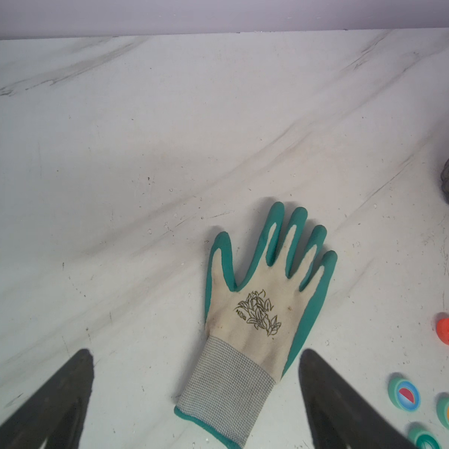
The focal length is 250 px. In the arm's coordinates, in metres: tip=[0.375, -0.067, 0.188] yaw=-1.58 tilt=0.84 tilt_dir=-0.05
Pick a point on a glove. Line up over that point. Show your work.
Glove: at (261, 315)
Going straight down, the gripper lands at: (193, 341)
Error right in the picture: about 0.069 m
Error up in the picture: about 0.023 m
Picture right, in the arm's axes = (cos(yaw), sin(yaw)) = (cos(-1.58), sin(-1.58)) = (-0.009, -1.000)
Picture up, in the arm's axes = (-sin(yaw), cos(yaw)) = (1.000, -0.009)
Move = error right * picture right + error up * picture up = 0.069 * (-0.009, -1.000) + 0.023 * (1.000, -0.009) = (0.022, -0.069) m
New position = tip + move = (0.375, -0.067) + (0.022, -0.069) = (0.397, -0.136) m
Length of the move = sqrt(0.022^2 + (-0.069)^2) = 0.072 m
Already lined up (within 0.02 m)? 0.072 >= 0.02, so no
